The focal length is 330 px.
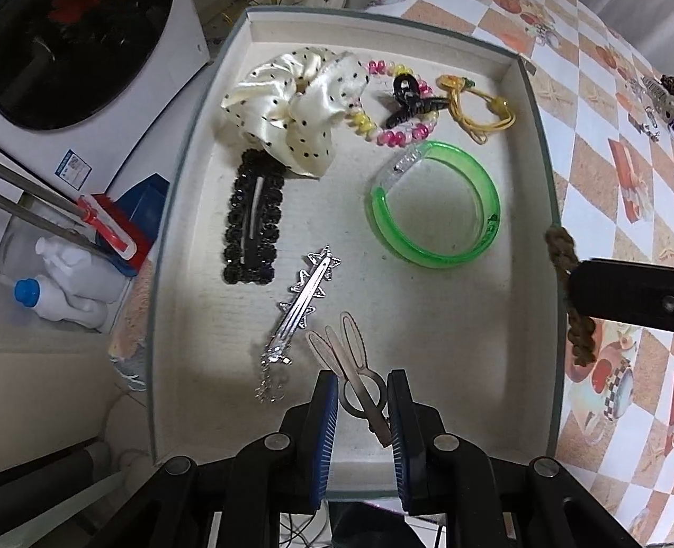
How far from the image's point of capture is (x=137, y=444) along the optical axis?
24.85 inches

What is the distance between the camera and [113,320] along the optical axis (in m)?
0.70

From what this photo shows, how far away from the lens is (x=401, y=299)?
6.71 inches

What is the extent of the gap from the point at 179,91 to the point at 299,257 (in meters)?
0.98

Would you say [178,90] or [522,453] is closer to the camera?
[522,453]

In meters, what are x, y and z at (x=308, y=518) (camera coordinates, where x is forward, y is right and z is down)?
(0.627, -0.081, 0.584)

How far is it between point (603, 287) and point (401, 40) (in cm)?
21.8

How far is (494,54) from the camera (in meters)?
0.19

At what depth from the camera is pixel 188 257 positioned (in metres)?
0.16

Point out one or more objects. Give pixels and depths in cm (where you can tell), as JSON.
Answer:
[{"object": "black snap clip", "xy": [253, 217], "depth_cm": 16.6}, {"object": "beige hairpin", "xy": [355, 367], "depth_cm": 12.7}, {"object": "pink-and-yellow beaded bracelet", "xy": [397, 139]}, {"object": "cream polka-dot scrunchie", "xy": [297, 111], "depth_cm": 13.8}, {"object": "silver star clip", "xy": [302, 305], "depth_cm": 16.3}, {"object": "green bangle", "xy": [435, 203]}]

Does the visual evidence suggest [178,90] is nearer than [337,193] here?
No

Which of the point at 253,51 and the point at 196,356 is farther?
the point at 253,51

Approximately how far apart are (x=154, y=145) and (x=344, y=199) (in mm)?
868

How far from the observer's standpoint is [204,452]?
0.14m

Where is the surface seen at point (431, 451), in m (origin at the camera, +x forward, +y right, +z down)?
(0.071, 0.023, 0.044)

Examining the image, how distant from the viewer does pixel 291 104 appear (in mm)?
139

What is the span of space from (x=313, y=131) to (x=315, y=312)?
0.09 m

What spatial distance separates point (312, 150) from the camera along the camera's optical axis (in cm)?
15.6
